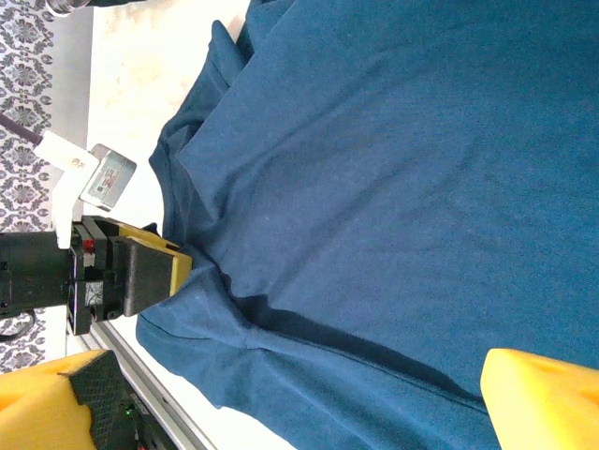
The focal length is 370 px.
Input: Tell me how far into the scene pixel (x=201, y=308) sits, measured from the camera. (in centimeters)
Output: 31cm
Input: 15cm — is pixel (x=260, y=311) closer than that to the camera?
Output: no
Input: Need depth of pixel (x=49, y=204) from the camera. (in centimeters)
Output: 60cm
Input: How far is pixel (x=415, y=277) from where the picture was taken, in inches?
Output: 8in
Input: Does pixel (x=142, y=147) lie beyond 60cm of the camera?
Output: no
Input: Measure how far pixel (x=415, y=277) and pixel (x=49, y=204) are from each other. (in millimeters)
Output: 625mm
